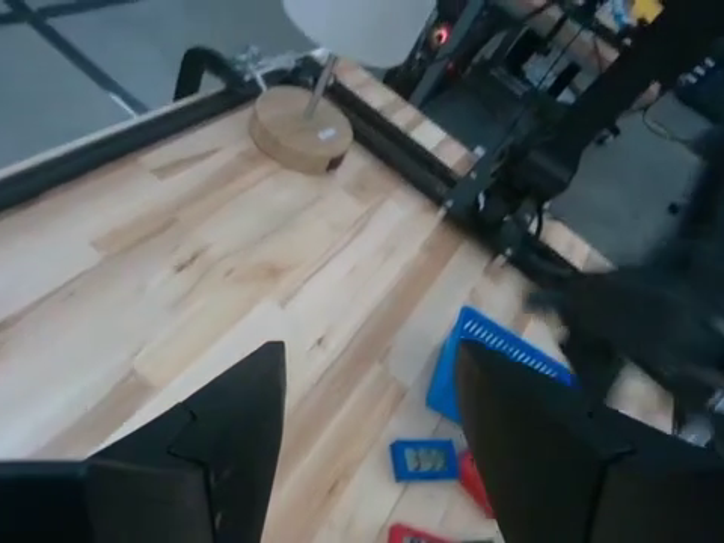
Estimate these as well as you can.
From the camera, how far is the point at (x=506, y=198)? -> 0.700 metres
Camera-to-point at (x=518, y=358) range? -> 0.568 metres
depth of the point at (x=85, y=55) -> 1.915 metres
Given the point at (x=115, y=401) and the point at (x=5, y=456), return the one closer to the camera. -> The point at (x=5, y=456)
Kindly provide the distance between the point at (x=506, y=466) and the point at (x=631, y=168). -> 3.959 metres
